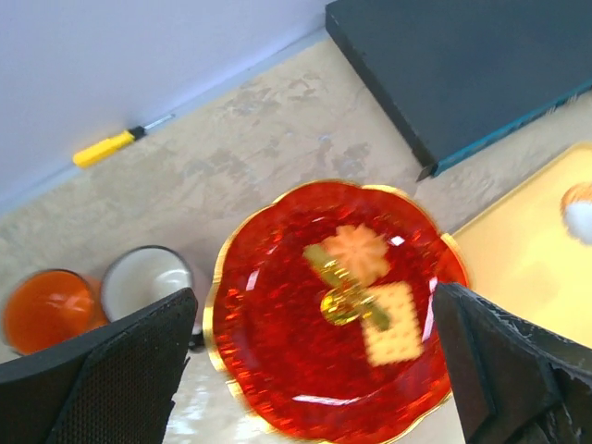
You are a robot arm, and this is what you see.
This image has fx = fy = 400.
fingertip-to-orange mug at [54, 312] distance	0.41 metres
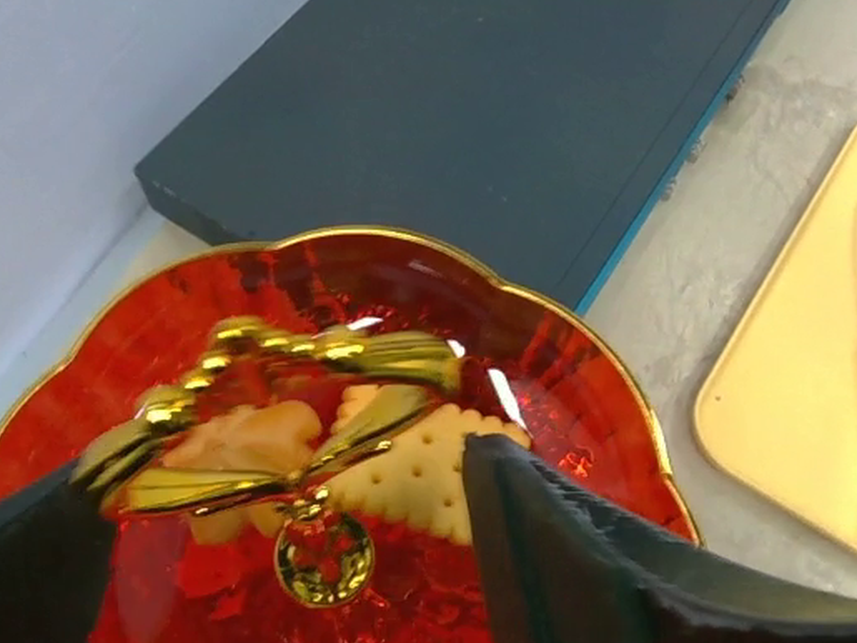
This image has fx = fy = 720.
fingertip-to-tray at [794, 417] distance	0.37 metres
